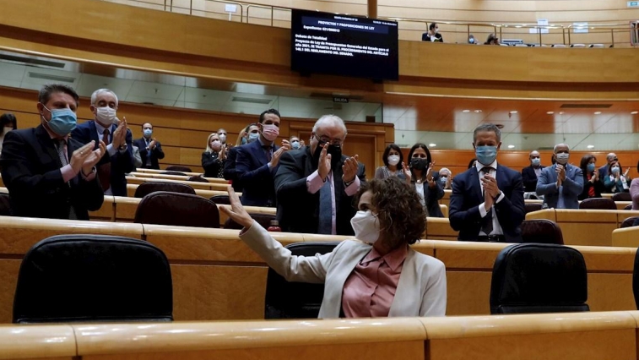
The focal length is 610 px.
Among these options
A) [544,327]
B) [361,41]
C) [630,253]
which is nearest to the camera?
[544,327]

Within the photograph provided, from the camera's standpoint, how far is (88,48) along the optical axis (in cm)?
927

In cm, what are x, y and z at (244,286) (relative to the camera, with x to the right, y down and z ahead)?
(-29, 41, 235)

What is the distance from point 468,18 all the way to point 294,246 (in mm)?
11951

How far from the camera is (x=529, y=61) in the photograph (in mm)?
11326

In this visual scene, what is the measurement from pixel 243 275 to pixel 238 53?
8300mm

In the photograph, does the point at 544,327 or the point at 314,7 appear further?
the point at 314,7

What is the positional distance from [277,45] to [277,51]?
13 cm

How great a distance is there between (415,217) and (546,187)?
13.7 ft

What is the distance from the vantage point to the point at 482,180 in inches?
122

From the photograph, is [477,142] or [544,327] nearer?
[544,327]

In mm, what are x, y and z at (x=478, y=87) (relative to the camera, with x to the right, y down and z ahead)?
(2935, -1710, 11283)

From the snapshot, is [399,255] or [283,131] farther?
[283,131]

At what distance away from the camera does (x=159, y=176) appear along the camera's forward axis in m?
6.18

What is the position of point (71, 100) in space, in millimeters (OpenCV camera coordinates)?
(-1094, -352, 2690)

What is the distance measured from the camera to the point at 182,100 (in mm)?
10656

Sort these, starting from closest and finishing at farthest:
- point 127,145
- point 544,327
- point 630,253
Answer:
point 544,327, point 630,253, point 127,145

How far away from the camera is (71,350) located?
3.24ft

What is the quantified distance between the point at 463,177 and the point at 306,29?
7.30m

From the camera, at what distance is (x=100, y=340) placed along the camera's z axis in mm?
1013

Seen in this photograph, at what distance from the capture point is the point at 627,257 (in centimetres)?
310

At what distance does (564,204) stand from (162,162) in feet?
22.7

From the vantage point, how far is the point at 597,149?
1312 centimetres
